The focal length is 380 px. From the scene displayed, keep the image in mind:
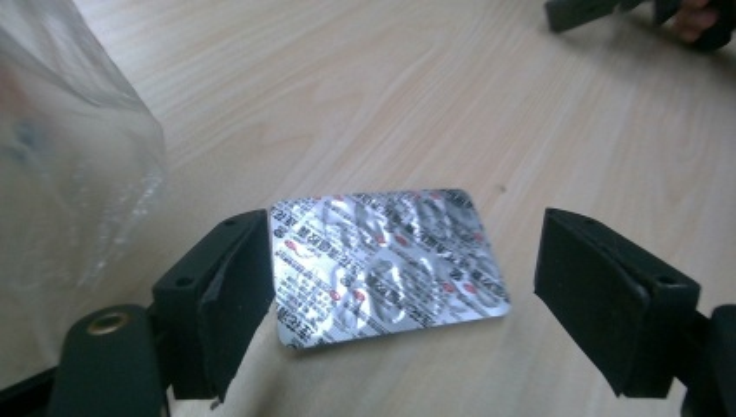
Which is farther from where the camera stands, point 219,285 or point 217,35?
point 217,35

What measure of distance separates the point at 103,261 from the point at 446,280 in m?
0.123

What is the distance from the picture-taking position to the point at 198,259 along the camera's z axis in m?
0.073

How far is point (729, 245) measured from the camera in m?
0.192

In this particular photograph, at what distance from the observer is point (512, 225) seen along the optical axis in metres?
0.173

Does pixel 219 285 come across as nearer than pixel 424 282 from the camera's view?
Yes

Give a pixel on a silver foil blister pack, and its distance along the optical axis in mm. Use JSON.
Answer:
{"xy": [382, 263], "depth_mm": 140}

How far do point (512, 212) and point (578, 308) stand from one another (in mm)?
98

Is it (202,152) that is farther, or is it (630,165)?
(630,165)

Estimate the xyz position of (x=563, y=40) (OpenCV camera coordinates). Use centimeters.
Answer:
(14.5, -12.2, 27.3)

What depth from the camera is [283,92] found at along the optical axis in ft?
0.634

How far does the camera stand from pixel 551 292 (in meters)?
0.095

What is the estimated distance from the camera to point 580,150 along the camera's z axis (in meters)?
0.211

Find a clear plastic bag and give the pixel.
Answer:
(70, 157)

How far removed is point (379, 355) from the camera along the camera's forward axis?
13.1cm

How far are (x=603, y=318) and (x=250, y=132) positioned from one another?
0.504 ft

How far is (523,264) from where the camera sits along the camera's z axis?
0.532ft

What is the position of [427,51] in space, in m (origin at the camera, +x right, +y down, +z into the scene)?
(0.039, -0.098, 0.235)

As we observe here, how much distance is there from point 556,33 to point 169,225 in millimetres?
289
